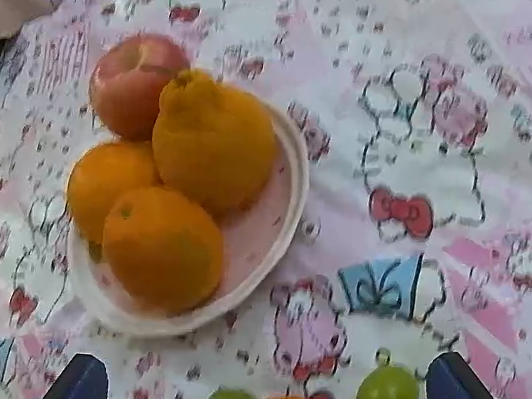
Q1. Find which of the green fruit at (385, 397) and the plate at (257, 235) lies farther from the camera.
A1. the plate

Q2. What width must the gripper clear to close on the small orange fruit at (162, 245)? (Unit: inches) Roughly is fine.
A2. 3 inches

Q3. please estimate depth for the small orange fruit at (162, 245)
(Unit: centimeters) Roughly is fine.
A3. 24 centimeters

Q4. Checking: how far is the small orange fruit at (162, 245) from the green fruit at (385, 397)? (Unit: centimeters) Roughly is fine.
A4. 14 centimeters

